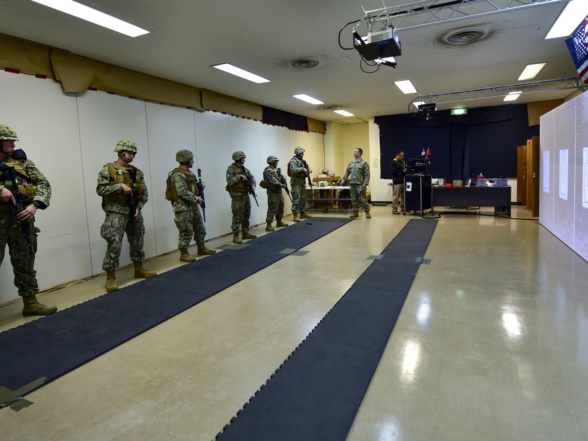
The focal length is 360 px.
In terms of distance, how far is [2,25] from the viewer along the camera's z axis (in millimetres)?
3558

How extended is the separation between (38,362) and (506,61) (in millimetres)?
7240

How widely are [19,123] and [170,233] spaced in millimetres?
2683

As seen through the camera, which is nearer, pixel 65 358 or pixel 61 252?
pixel 65 358

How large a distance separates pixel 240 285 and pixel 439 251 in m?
3.07

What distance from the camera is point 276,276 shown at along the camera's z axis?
14.7 feet

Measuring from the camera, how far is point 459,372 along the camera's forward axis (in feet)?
7.64

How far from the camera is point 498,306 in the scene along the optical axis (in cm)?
337

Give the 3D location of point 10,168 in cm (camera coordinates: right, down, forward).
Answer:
(-253, -47, 317)

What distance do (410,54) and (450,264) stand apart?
10.1 ft

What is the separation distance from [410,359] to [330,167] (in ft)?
35.0

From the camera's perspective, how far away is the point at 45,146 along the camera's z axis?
4.20m

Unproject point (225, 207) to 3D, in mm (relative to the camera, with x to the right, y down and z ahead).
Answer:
(-1435, -260, 7507)

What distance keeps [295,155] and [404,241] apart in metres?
3.73

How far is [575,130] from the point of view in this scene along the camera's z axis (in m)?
5.08

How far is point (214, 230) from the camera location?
7220mm

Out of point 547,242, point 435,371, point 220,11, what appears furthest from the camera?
point 547,242

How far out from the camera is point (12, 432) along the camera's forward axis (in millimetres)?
1892

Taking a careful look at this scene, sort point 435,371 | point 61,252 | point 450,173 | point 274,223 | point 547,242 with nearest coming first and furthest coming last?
point 435,371 < point 61,252 < point 547,242 < point 274,223 < point 450,173

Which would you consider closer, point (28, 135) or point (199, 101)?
point (28, 135)

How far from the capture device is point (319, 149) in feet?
40.4

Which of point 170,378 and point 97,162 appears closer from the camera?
point 170,378

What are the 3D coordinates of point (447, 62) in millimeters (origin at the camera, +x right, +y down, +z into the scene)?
(2450, -2521, 5926)
